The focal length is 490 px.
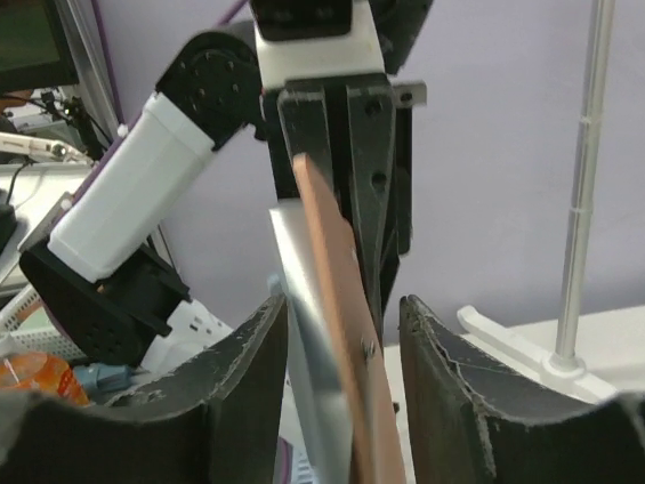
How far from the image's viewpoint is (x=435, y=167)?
0.691m

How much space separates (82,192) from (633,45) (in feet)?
2.158

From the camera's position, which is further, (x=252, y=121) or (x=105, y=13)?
(x=105, y=13)

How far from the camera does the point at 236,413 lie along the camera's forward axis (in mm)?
79

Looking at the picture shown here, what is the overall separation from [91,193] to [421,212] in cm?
47.5

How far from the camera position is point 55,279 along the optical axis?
39.6 centimetres

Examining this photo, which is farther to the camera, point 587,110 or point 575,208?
point 575,208

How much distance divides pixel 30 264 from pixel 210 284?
0.390 m

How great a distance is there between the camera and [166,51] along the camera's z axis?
0.626 metres

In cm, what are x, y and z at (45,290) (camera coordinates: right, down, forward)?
(-22.3, 3.9, 40.7)

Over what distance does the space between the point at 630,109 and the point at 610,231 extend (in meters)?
0.186

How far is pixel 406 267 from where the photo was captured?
76.9 centimetres

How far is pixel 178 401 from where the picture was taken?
74 millimetres

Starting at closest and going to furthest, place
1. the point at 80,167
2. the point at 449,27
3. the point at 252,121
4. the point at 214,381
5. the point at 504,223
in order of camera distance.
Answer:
the point at 214,381 → the point at 252,121 → the point at 80,167 → the point at 449,27 → the point at 504,223

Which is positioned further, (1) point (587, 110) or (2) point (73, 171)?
(2) point (73, 171)

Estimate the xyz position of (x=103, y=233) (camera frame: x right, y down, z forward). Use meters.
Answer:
(-0.166, -0.006, 0.383)

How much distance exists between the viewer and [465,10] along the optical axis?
1.959 feet

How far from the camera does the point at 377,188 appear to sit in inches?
8.81

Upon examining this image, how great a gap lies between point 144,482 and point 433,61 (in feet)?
2.125

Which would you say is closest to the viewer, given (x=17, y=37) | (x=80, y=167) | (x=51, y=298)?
(x=51, y=298)

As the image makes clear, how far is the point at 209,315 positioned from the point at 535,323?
531 millimetres

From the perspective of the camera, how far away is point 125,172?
0.356 metres

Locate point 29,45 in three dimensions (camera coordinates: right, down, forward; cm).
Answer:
(-28.5, -19.2, 49.5)
